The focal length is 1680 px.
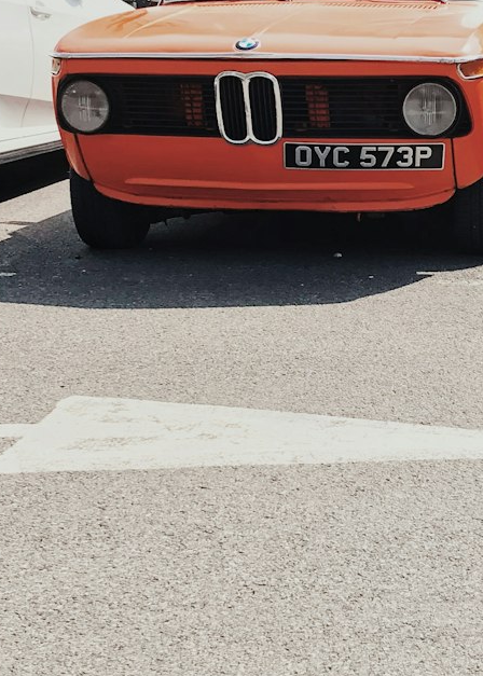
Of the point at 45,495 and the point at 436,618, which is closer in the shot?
the point at 436,618

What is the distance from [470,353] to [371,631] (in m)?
2.29

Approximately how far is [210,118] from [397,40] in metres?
0.81

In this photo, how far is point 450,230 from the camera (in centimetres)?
729

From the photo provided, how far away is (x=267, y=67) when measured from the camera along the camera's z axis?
21.6 ft

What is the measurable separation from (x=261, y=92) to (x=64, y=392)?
197cm

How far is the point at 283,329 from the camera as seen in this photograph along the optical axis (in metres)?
5.96

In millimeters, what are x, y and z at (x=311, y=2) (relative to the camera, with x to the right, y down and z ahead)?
(307, -1482, 7349)

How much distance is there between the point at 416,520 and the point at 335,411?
3.06 ft

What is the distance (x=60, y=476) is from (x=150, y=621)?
99 cm

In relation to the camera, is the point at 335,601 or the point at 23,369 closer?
the point at 335,601

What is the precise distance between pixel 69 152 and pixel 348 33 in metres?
1.28

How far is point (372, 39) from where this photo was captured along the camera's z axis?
21.8 feet

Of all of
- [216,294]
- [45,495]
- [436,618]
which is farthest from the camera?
[216,294]

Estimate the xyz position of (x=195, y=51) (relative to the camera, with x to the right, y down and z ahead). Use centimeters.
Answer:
(-18, -115, 667)

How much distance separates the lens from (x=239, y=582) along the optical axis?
142 inches

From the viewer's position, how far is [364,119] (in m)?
6.60

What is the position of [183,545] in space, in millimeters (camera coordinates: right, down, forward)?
(-131, 469, 3853)

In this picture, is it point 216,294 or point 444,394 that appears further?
point 216,294

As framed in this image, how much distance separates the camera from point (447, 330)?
588 centimetres

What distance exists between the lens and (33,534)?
395 centimetres

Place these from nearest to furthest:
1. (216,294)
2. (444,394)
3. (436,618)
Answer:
1. (436,618)
2. (444,394)
3. (216,294)

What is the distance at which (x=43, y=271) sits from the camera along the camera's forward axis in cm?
706
